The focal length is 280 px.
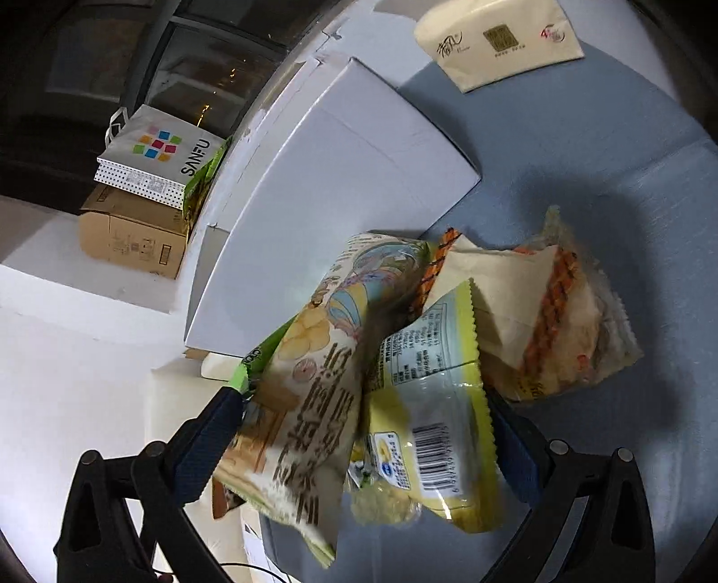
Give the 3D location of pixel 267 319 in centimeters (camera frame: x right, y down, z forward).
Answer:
(-8.0, 0.8, 24.8)

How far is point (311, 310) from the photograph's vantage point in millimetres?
128

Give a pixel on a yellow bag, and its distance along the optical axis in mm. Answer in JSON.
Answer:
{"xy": [431, 404], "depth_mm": 91}

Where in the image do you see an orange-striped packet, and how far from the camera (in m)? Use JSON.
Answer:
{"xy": [552, 323], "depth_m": 0.093}

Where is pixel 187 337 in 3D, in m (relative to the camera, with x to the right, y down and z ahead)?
(-0.165, 0.027, 0.239)

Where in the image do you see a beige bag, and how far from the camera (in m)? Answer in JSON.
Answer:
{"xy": [301, 404], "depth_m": 0.100}

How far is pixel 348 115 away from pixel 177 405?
53.11 inches

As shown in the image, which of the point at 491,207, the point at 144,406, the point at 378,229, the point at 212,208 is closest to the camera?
the point at 491,207

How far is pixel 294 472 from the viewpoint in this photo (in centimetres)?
8.6

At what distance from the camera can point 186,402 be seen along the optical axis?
1.074 meters

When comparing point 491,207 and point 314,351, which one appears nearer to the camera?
point 314,351

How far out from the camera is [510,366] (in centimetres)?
10.5

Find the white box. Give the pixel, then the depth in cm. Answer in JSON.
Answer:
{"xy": [323, 215], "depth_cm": 17.0}

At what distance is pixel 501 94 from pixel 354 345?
236 millimetres

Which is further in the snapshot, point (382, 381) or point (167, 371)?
point (167, 371)

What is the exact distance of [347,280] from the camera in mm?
137

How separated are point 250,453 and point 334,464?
0.033 meters

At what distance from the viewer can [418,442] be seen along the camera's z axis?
0.090m

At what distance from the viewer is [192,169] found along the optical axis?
66.0 centimetres

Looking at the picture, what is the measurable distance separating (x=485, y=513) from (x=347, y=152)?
7.04 inches

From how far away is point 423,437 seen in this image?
89 millimetres
